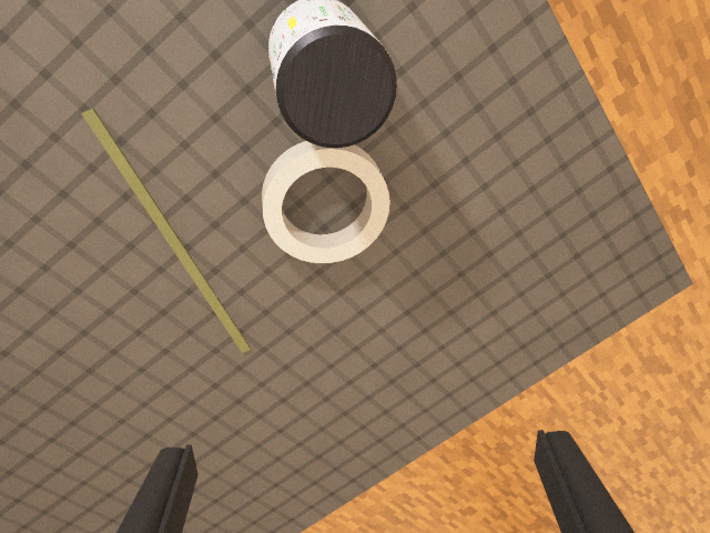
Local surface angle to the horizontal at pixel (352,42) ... 1 deg
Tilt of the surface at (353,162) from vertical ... 90 deg
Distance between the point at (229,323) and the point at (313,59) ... 30cm
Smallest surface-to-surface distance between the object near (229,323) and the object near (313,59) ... 13cm
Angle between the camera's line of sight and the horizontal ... 56 deg
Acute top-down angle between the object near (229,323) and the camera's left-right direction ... 70 deg
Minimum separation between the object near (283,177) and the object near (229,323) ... 8cm
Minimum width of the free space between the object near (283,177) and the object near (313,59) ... 3cm
